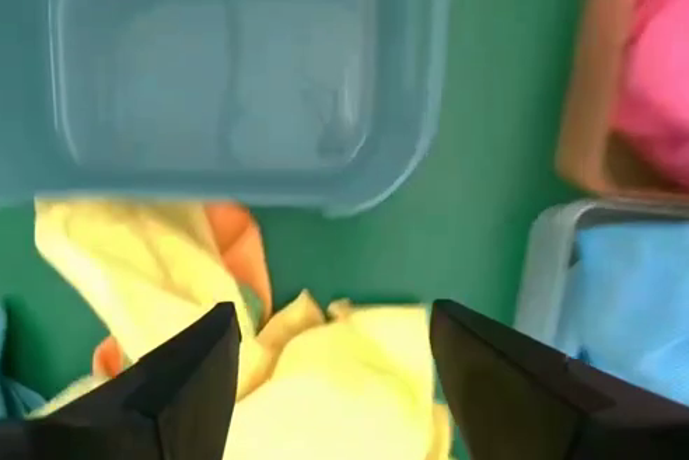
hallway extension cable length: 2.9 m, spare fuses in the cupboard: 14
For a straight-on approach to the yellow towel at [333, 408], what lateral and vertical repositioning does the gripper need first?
0.7 inches to the right and 5.4 inches down
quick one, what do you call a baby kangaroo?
A joey
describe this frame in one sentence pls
A gripper's two dark fingers are over crumpled yellow and orange cloth on a green surface, with a blue-grey bin at the top and containers holding pink and blue material on the right.
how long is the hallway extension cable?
2.9 m
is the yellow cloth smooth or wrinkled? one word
Wrinkled
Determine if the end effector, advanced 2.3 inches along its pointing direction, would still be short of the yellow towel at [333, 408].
Yep
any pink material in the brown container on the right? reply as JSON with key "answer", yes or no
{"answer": "yes"}
